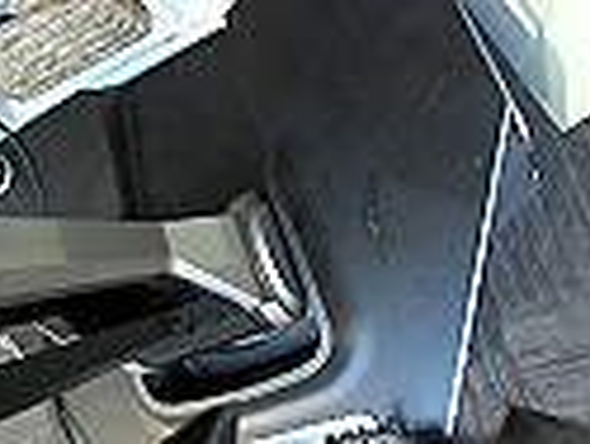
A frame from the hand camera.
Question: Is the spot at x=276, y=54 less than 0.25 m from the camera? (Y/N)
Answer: N

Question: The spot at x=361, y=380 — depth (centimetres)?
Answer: Approximately 37.6 cm

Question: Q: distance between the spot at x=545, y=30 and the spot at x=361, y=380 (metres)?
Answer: Approximately 0.422 m

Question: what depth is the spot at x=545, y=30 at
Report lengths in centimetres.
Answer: Approximately 44.9 cm

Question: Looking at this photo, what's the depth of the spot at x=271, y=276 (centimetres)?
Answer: Approximately 33.2 cm

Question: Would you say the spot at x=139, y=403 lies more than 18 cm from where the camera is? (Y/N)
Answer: Y

